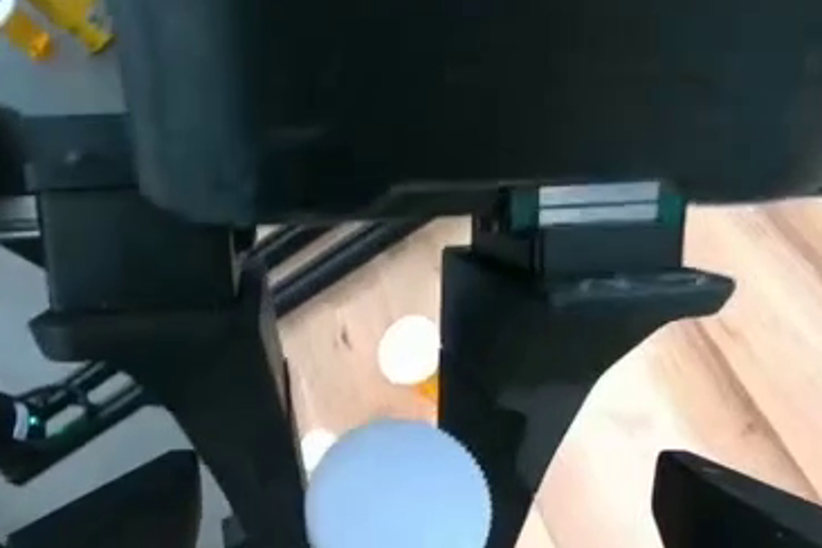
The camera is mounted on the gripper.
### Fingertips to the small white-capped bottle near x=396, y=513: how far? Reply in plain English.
The separation between the fingertips and the small white-capped bottle near x=396, y=513 measures 0.8 centimeters.

